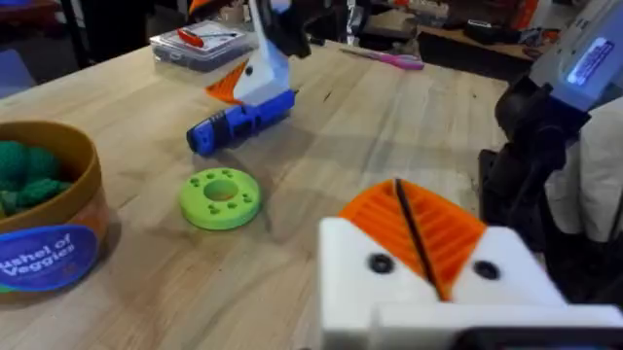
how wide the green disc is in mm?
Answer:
85
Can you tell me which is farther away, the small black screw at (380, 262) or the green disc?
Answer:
green disc
